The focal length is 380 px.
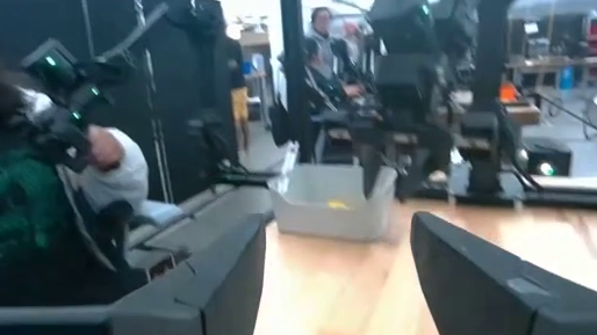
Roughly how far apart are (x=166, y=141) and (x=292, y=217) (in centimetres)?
289.3

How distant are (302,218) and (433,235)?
1.785 ft

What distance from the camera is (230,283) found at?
7.5 centimetres

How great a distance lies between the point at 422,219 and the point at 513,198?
2.238 feet

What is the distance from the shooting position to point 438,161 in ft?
1.279

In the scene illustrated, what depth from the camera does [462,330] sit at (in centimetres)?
7.9

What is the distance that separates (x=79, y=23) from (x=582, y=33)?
14.216ft

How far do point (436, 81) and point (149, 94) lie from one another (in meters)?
3.058

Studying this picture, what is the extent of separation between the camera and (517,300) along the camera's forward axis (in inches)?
2.41

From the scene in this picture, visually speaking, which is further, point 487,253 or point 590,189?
point 590,189

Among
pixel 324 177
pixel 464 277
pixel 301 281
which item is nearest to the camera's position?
pixel 464 277

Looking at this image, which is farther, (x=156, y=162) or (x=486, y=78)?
(x=156, y=162)

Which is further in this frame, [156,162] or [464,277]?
[156,162]

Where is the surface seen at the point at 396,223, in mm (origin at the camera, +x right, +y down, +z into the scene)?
(170, 96, 651)

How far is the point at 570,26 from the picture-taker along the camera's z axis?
3.647 metres

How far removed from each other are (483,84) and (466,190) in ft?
0.655

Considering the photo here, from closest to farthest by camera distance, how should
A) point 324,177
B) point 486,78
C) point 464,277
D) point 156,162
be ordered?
point 464,277, point 486,78, point 324,177, point 156,162

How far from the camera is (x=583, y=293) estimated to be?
0.062 metres

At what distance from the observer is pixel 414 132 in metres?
0.397

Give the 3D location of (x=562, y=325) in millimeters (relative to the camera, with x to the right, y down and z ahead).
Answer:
(37, 22, 53)

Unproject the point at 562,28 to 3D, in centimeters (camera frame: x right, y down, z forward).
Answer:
(259.2, -136.6, 366.0)

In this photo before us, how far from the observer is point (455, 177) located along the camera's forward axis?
760 mm

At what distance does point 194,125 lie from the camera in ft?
3.037
